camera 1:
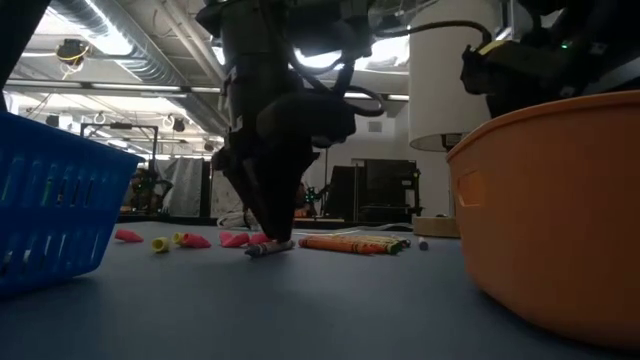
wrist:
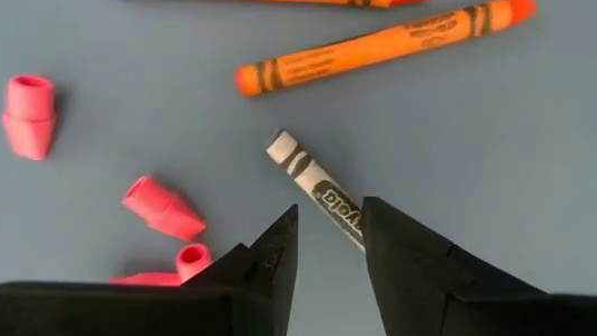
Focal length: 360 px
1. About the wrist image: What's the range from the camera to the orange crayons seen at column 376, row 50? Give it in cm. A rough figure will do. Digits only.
11
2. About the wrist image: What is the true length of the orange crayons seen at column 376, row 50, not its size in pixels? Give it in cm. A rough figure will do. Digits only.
9
